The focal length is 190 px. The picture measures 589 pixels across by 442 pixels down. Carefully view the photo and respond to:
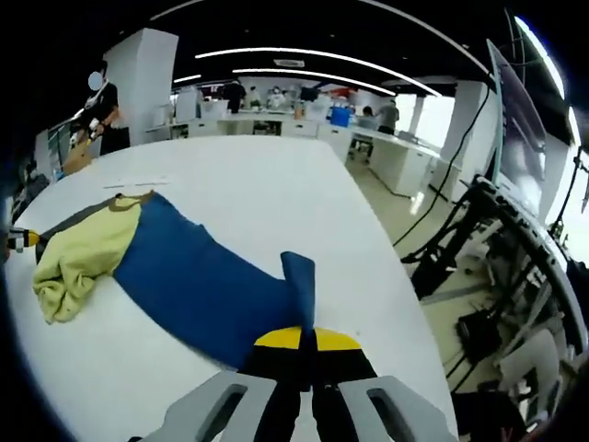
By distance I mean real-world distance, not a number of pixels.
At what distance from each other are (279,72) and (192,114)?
4.141m

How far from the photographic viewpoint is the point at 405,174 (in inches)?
89.99

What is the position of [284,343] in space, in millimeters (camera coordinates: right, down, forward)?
(-9, 54, 88)

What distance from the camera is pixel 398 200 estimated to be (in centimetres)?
234.0

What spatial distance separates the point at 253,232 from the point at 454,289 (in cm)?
166.9

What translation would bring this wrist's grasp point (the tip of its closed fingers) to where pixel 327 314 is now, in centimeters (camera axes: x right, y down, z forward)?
(0.9, 1.3, 3.2)

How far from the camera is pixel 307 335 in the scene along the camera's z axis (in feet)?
0.341

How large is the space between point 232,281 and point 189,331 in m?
0.064

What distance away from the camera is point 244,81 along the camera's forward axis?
4.232 metres

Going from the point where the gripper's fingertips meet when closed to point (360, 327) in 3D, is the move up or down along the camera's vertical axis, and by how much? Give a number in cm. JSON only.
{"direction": "down", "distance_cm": 2.4}

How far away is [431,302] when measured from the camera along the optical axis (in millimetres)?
1103

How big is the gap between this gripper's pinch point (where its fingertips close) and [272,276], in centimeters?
6.9

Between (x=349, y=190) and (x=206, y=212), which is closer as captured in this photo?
(x=206, y=212)

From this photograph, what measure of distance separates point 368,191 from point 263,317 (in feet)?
8.075

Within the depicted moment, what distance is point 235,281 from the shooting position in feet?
0.566

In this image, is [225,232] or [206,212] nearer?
[225,232]

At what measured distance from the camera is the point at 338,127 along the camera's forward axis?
77.27 inches

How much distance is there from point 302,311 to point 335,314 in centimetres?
5.9

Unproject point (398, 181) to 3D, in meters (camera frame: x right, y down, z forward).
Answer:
(1.282, -0.733, 2.361)

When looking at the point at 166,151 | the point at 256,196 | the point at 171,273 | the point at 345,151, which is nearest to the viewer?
the point at 171,273

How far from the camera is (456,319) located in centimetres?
98.9

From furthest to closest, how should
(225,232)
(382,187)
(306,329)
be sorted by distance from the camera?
(382,187) > (225,232) > (306,329)

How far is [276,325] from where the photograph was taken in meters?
0.142

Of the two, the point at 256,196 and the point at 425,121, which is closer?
the point at 256,196

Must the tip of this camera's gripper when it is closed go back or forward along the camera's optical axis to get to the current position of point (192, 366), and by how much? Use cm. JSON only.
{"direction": "back", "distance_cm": 2.2}

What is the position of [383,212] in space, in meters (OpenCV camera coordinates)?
(0.881, -0.261, 2.023)

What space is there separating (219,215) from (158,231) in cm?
9.5
